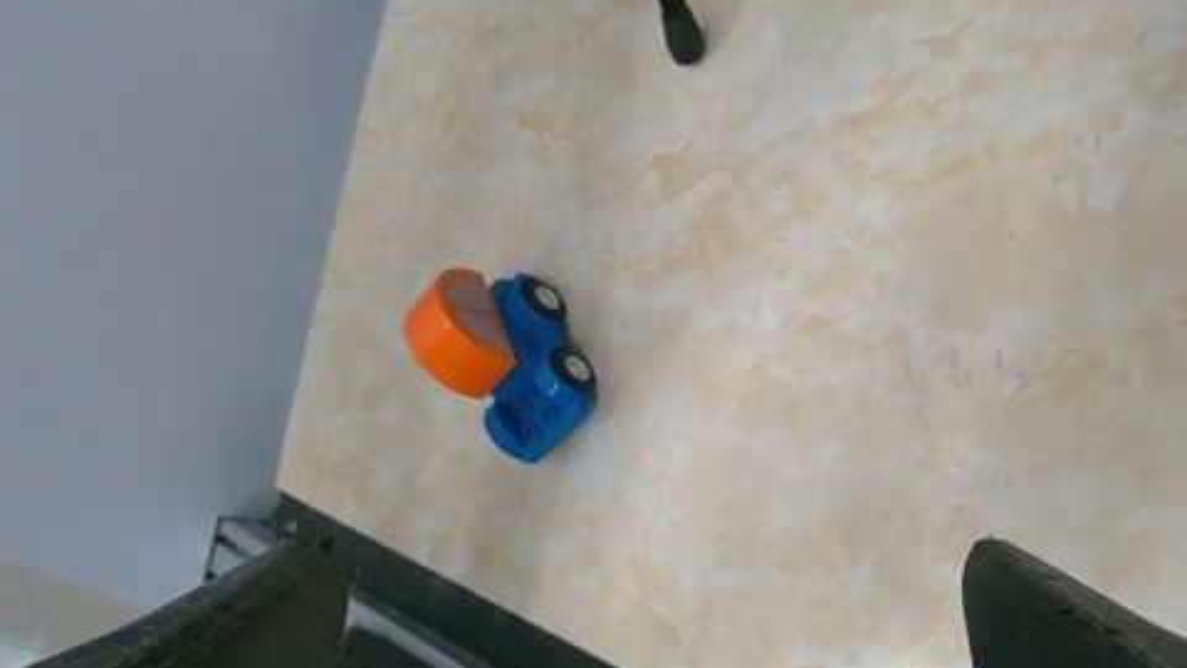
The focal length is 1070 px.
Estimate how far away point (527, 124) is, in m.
0.623
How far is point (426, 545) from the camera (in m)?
0.633
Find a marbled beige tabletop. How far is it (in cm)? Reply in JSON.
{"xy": [1109, 310], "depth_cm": 38.1}
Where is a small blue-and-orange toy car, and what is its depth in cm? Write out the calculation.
Location: (503, 359)
Endpoints: (442, 278), (579, 424)
Size in pixels = sqrt((579 - 442)^2 + (424 - 278)^2) = 200 px
Actual size ≈ 10.0 cm
Depth = focal length * actual size / size in pixels = 1070 * 10.0 / 200 = 53.5 cm
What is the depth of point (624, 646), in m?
0.515
